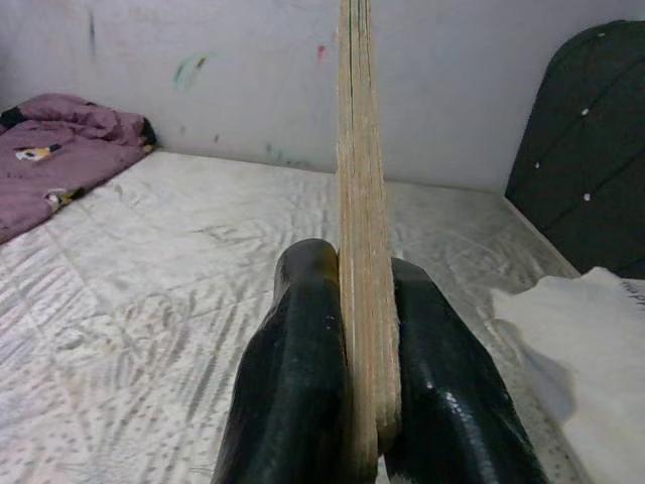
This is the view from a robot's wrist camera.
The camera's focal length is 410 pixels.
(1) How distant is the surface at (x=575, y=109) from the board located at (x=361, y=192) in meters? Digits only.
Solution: 1.274
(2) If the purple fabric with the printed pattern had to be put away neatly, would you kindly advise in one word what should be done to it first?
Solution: Fold
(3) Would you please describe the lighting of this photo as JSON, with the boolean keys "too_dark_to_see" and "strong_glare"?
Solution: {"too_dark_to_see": false, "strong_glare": false}
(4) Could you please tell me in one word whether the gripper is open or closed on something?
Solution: Closed
